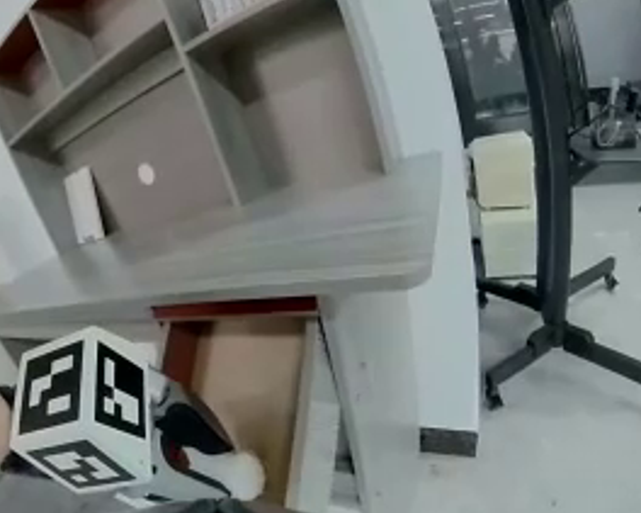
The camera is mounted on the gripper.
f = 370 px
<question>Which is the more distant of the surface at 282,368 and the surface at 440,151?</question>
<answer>the surface at 440,151</answer>
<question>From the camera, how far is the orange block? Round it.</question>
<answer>no orange block in view</answer>
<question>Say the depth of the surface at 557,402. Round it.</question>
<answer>approximately 95 cm</answer>
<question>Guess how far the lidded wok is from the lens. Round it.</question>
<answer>not in this picture</answer>
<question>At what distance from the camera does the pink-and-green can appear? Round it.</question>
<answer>not in the image</answer>
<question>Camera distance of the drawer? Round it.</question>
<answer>approximately 38 cm</answer>
